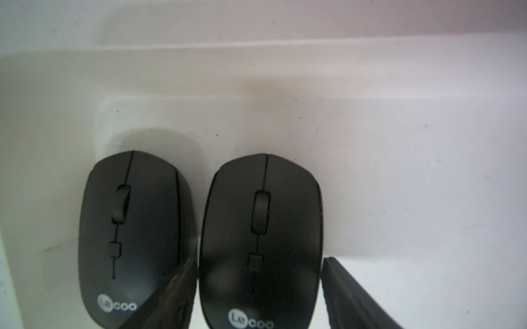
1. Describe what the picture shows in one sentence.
Two black computer mice lie side by side on a white surface with a raised edge, with dark gripper fingers at the bottom around the one on the right.
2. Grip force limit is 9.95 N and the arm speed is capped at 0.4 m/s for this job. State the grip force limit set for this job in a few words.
9.95 N
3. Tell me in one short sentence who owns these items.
The photo can't show who owns them.
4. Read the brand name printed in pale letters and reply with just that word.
Lecoo
